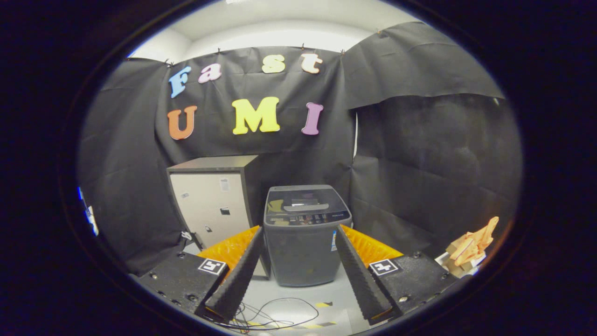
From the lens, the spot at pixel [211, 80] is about 0.837 metres away.
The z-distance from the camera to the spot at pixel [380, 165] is 0.935 metres.
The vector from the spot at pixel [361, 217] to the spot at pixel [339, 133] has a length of 0.796 metres.
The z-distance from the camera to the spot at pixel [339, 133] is 1.164 metres.
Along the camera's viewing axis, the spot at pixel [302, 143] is 1.176 metres out.
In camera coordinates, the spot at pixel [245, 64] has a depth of 0.864 metres.
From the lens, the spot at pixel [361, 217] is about 1.075 metres away.
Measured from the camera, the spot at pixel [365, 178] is 1.063 metres away.
